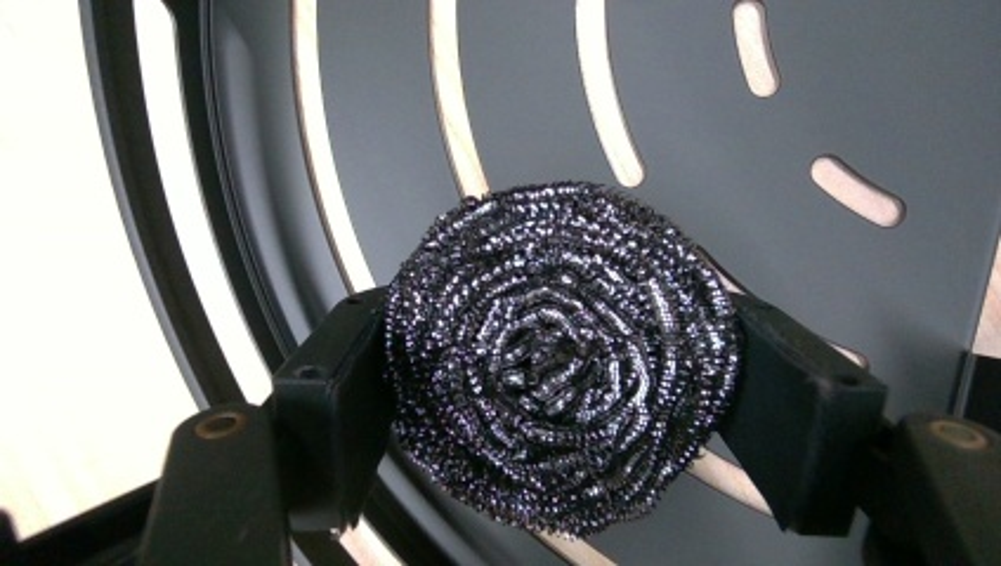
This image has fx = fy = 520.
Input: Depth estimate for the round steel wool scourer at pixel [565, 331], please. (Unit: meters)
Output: 0.077
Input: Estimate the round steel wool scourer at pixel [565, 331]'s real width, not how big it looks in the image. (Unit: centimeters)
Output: 5.4
